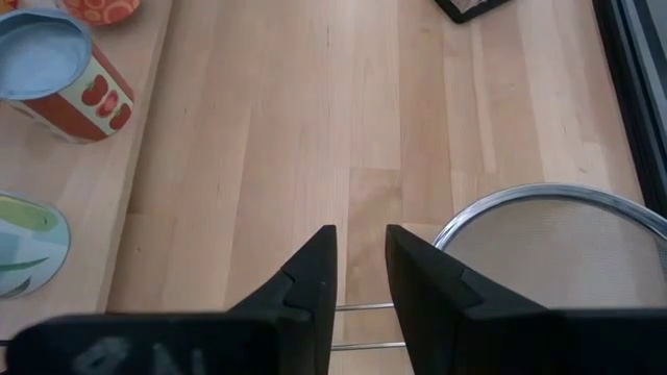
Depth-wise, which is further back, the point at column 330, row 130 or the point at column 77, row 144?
point at column 330, row 130
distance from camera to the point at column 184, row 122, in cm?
30
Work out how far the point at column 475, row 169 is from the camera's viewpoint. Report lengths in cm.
31
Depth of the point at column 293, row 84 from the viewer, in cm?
32
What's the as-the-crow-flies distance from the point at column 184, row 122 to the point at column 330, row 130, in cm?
13
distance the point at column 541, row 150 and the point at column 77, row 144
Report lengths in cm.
40
